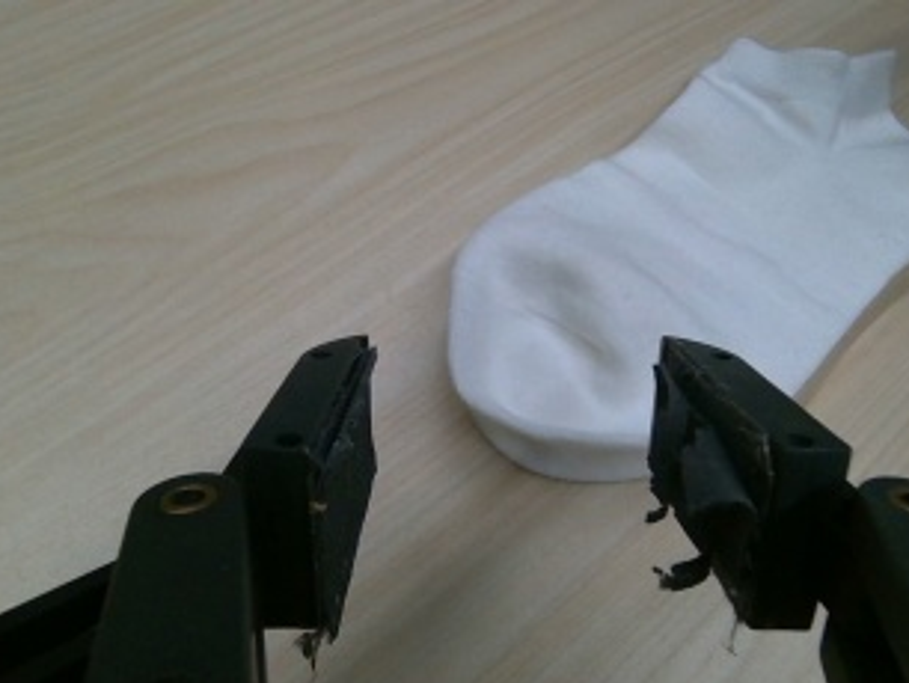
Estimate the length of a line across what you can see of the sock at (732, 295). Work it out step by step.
Actual size ≈ 8.5 cm
Edges: (627, 149), (801, 390)
Size in pixels = √((801 − 627)² + (390 − 149)²) = 297 px
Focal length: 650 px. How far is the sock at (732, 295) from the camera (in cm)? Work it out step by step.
Distance from the camera = focal length × actual size ÷ size in pixels = 650 × 8.5 ÷ 297 = 18.6 cm
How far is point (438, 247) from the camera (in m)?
0.18
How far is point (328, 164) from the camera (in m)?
0.19
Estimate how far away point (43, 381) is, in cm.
14.6
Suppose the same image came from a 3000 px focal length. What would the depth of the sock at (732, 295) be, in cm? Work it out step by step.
Distance from the camera = focal length × actual size ÷ size in pixels = 3000 × 8.5 ÷ 297 = 85.9 cm
